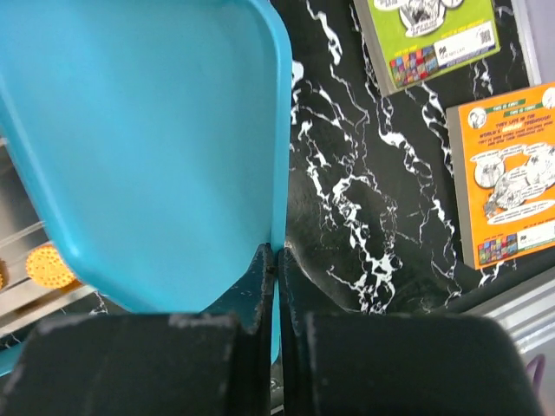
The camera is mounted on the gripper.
Measured from the camera, the closer of the surface at [469, 67] and the surface at [196, 33] is the surface at [196, 33].
The distance between the camera and the surface at [412, 160] comes out to 395 mm.
The real-world distance between the surface at [271, 75] and the surface at [144, 45] is approximately 55 mm.
Measured from the camera, the surface at [183, 233] is 169 mm away.
The camera is separated from the surface at [524, 157] by 391 mm.
The estimated depth of the surface at [271, 75] from the camera is 117 mm.
